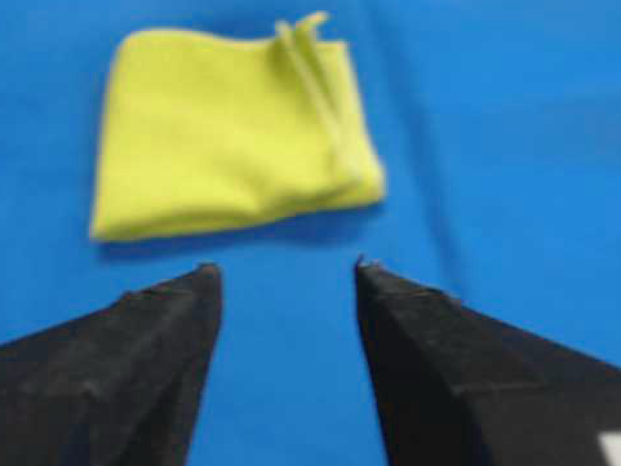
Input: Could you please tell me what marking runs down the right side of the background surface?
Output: A darker, crease-like line
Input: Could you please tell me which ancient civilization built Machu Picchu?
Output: Machu Picchu was built by the Inca civilization, in the fifteenth century.
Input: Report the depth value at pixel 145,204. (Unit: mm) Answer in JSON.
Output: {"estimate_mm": 422}
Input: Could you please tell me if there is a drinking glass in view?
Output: No, there isn't
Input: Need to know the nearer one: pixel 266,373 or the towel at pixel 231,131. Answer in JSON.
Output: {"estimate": "pixel 266,373"}
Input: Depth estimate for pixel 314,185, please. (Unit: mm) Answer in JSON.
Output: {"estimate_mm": 423}
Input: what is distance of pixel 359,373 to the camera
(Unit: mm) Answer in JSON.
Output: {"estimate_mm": 386}
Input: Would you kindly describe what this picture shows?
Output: A folded yellow cloth lies on a blue surface, with two dark gripper fingers reaching in from the bottom of the view.
